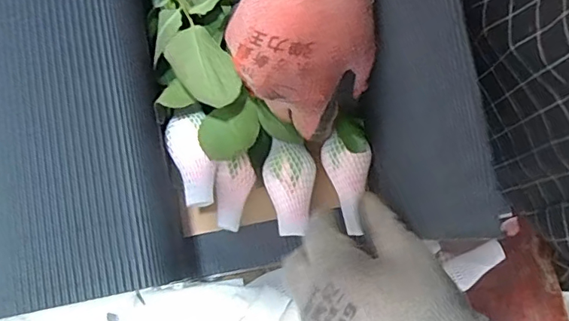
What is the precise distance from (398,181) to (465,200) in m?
0.086

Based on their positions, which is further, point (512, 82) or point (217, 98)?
point (217, 98)

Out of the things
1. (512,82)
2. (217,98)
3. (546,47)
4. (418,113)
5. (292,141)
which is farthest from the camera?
(292,141)

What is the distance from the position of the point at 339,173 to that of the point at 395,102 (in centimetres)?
7.3

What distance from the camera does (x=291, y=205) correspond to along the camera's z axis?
1.077 ft

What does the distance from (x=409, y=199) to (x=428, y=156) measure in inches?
1.65

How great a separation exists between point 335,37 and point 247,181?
11.9 cm

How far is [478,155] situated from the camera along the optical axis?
20.2 cm

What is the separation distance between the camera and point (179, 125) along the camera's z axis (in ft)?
1.062

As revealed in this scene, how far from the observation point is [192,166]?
0.319 m

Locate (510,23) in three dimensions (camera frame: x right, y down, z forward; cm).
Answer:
(9.8, -5.9, 21.7)

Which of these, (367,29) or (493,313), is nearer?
(367,29)

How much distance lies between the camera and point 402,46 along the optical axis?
261 mm

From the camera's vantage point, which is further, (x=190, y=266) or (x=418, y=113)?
(x=190, y=266)

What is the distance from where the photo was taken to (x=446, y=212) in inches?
9.41

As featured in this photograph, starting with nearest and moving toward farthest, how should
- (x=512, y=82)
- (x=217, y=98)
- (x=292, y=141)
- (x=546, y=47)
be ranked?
(x=546, y=47)
(x=512, y=82)
(x=217, y=98)
(x=292, y=141)

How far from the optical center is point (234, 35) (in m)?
0.298

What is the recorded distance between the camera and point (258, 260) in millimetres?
392

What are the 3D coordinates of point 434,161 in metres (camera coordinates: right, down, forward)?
(0.074, 0.001, 0.247)

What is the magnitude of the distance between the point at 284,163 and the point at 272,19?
3.77 inches

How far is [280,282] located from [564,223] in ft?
0.725

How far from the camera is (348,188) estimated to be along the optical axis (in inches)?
13.40

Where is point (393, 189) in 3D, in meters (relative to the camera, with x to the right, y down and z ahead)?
(0.067, 0.018, 0.310)
